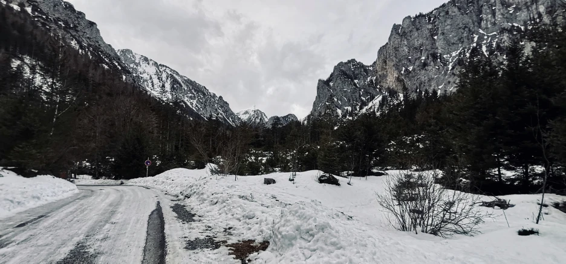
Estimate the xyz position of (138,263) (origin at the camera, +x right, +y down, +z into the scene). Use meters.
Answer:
(-2.56, 2.31, 3.82)

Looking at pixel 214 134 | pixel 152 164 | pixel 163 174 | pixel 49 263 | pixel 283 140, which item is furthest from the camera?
pixel 283 140

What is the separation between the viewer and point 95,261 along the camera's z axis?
12.4 ft

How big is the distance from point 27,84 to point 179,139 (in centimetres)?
2108

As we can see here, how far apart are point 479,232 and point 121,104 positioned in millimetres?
43376

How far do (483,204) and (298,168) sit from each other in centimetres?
1765

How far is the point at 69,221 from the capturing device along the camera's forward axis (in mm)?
5977

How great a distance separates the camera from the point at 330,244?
4.33m

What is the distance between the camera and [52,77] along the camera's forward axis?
63.4 feet

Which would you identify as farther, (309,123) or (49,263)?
(309,123)

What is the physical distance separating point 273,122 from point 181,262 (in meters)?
72.0

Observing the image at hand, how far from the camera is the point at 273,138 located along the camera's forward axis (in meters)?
61.8

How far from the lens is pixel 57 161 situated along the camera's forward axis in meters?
15.6

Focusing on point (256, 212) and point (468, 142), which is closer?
point (256, 212)

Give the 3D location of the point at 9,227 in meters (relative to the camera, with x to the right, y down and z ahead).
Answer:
(-6.75, 2.35, 5.35)

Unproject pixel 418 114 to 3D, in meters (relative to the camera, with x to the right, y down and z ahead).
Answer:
(27.26, -3.48, 43.69)

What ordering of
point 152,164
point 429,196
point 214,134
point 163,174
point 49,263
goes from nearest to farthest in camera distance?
point 49,263, point 429,196, point 163,174, point 152,164, point 214,134

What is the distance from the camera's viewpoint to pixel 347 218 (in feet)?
25.9

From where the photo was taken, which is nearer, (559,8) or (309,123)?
(559,8)

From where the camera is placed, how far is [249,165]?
892 inches

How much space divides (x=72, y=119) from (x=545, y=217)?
93.2 ft

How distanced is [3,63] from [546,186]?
67612 mm

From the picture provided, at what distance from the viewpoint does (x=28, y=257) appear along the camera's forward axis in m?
3.80
